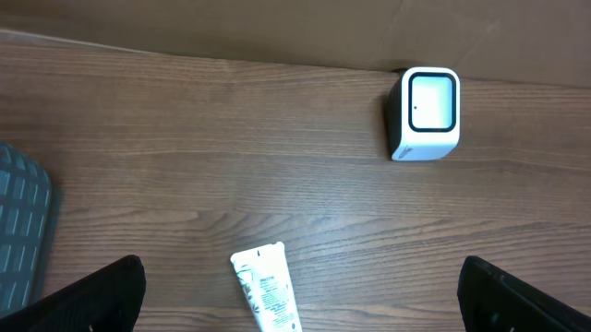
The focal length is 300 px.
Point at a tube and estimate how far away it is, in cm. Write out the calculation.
Location: (259, 263)
Edges: (245, 296), (291, 286)
Apparent size = √((291 - 245)² + (296 - 286)²) = 47 px
Actual size ≈ 6.0 cm
Distance from the camera = focal length · actual size / apparent size = 300 · 6.0 / 47 = 38.3 cm
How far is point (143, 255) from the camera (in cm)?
39.5
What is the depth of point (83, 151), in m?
0.43
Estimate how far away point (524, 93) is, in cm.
54.3
